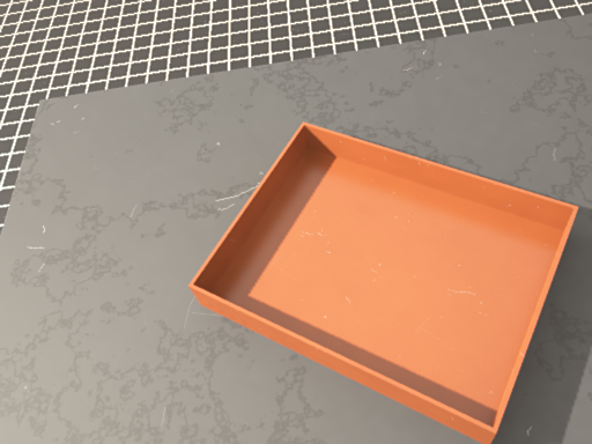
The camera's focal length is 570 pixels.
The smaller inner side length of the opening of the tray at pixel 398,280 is 11.1 centimetres.
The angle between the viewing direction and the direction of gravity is 35°.
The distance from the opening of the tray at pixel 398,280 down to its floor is 1.9 centimetres.
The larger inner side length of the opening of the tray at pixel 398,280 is 14.4 centimetres.
